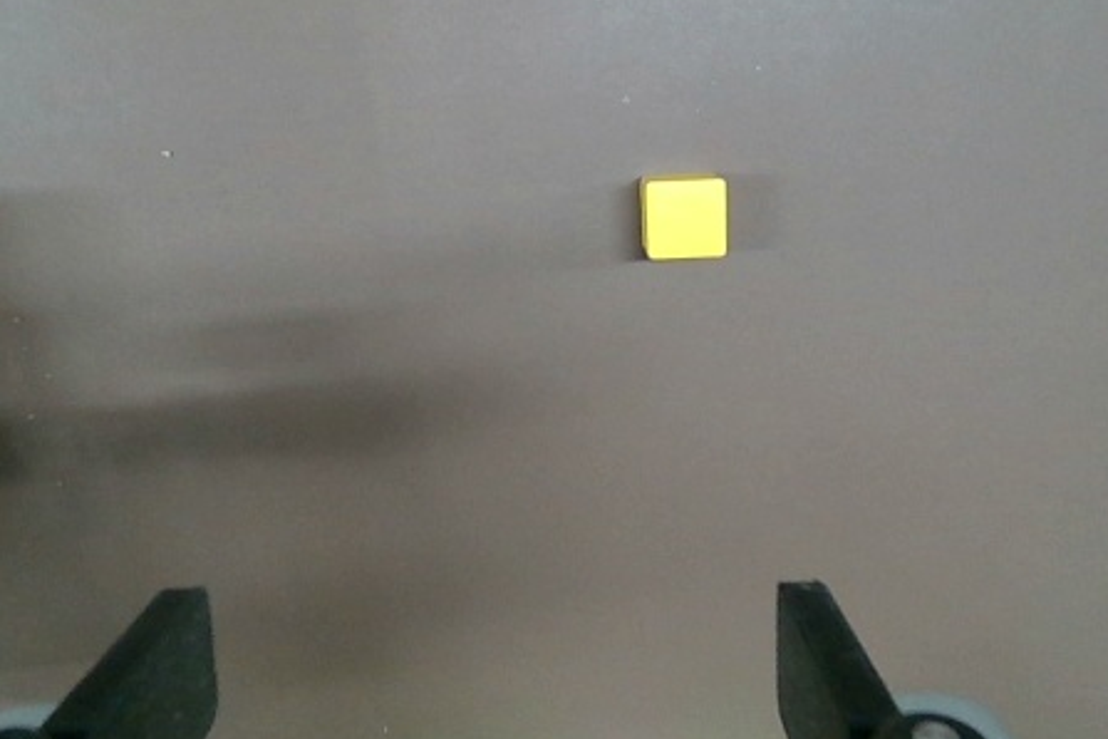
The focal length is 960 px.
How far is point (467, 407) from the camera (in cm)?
68.0
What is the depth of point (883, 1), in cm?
62.8
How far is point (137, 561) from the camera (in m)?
0.704
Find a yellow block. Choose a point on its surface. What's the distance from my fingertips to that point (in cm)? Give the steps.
Where the fingertips would meet: at (495, 601), depth ≈ 16.4 cm
Yellow block: at (682, 209), depth ≈ 60.8 cm
Forward = object depth - fingertip depth = 60.8 - 16.4 = 44.4 cm
Right of the fingertips ≈ 8.9 cm
Down from the fingertips ≈ -8.7 cm
Total distance = √(forward² + right² + down²) = √(44.4² + 8.9² + (-8.7)²) = 46.1 cm
